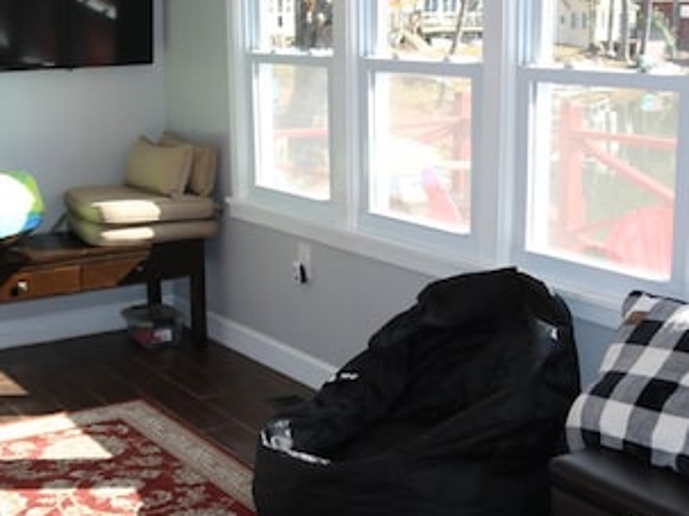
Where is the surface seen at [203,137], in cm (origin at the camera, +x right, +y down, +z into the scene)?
(-62, -53, 556)

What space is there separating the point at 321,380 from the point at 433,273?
880 millimetres

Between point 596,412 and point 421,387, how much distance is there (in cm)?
91

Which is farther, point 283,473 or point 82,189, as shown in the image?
point 82,189

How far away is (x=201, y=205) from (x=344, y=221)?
88 centimetres

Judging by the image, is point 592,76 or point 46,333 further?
point 46,333

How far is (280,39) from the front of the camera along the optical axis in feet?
16.7

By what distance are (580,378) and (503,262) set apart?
520 mm

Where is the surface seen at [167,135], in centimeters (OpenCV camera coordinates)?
(-80, -56, 570)

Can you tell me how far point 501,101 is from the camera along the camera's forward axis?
12.6 feet

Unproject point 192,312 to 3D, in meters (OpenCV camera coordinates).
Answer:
(-0.66, 0.24, 5.45)

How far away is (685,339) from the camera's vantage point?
9.59ft

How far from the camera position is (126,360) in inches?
209

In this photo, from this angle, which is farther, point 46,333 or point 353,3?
point 46,333

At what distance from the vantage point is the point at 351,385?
3798 mm

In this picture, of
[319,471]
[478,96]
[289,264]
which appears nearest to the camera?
[319,471]

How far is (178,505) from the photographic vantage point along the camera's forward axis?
3.76 m

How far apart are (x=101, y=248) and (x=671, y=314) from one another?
109 inches

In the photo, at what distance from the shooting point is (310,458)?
11.1 ft

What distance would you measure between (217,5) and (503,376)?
249 cm

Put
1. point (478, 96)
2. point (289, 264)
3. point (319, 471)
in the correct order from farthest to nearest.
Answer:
1. point (289, 264)
2. point (478, 96)
3. point (319, 471)

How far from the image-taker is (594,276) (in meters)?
3.65

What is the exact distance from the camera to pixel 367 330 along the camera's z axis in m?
4.61
